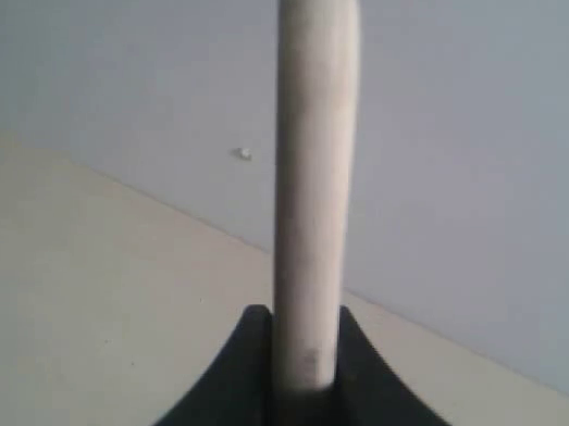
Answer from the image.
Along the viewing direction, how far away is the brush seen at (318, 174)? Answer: 7.8 cm
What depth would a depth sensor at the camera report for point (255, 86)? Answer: 58.3 cm
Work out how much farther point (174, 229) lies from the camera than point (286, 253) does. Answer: 61.2 cm
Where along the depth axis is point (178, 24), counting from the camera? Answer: 58.5 cm
